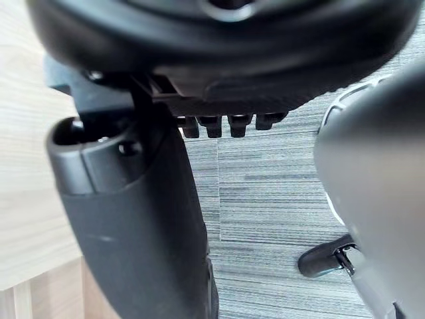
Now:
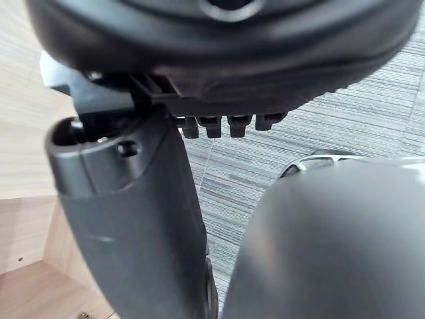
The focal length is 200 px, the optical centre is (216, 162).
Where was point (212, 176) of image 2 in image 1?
[228, 183]
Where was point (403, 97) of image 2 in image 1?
hidden
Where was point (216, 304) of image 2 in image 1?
on the gripper
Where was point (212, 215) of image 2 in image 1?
[241, 222]
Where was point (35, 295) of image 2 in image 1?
out of view
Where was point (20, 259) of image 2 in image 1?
out of view
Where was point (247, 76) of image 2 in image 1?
on the gripper
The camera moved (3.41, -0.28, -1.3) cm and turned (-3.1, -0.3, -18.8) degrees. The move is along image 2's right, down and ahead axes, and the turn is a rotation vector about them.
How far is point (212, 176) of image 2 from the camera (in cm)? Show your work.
Match in image 1: (228, 183)
Lens distortion: small
With the camera's turn undone = (228, 183) rotated by (3.1, 0.3, 18.8) degrees = (223, 175)
Shift in x = 223 - 212 = 11 px
Pixels from centre = 223 - 216 = 7 px
Depth = (focal length * move right - pixels from centre * move ahead) / shift = (200 * 3.41 - 7 * (-1.3)) / 11 = (682 - (-9.1)) / 11 = 691.1 / 11 = 62.8 cm
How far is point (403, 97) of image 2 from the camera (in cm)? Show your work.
Match in image 1: hidden, so can't triangulate
Depth: about 50.2 cm
